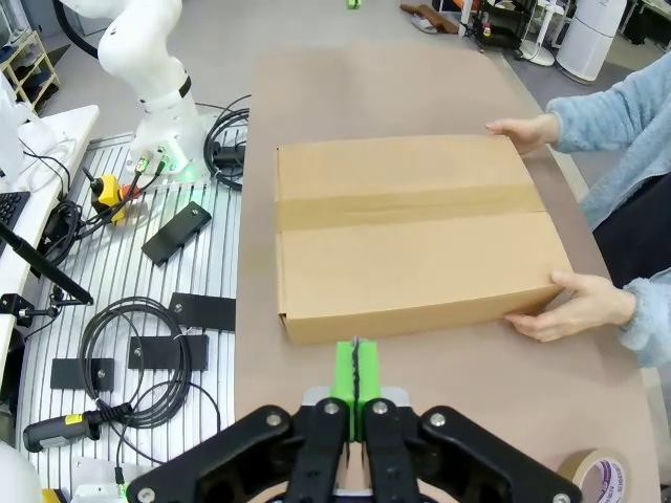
Along the viewing direction, how far away is the box at pixel x=409, y=236? Measure in inches. 16.6
Along the viewing direction, how far away is the spot at x=553, y=161? Measure in inches. 24.9
Along the viewing direction, how far away is the spot at x=448, y=158? Measure in inches. 19.1
Along the viewing direction, how far away is the spot at x=523, y=45? Measure in inches. 97.7
Along the viewing direction, how far away is the spot at x=81, y=469? Measure in inches. 18.3
